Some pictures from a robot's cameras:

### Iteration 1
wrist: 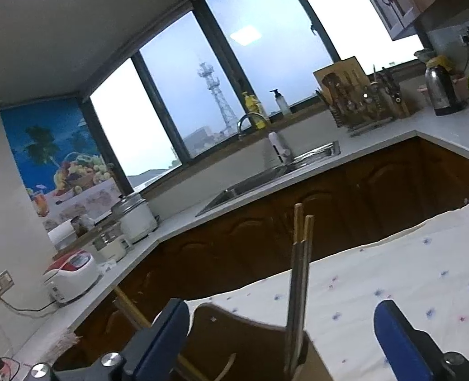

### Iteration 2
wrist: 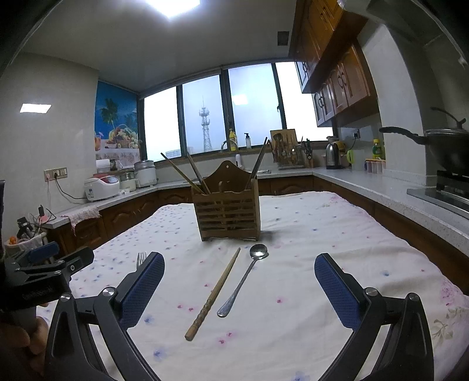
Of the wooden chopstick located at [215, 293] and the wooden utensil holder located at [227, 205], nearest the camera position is the wooden chopstick.
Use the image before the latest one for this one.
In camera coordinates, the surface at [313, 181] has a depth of 1.18 meters.
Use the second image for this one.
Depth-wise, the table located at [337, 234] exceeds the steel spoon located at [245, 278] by 0.09 meters.
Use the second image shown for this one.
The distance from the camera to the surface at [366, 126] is 1.21 meters.
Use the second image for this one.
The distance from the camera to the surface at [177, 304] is 0.21 meters.
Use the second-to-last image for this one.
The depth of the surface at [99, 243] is 1.52 meters.
